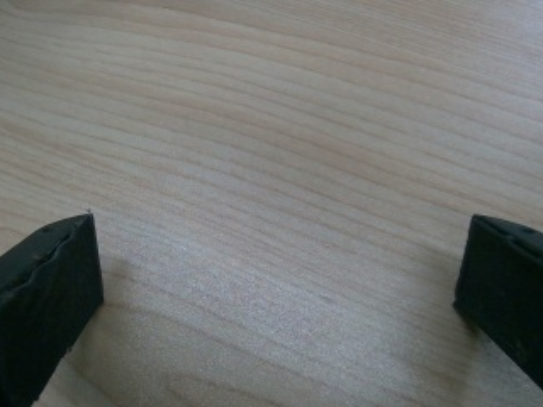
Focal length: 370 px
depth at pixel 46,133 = 114 millimeters
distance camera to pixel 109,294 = 93 millimeters
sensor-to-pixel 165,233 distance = 101 millimeters
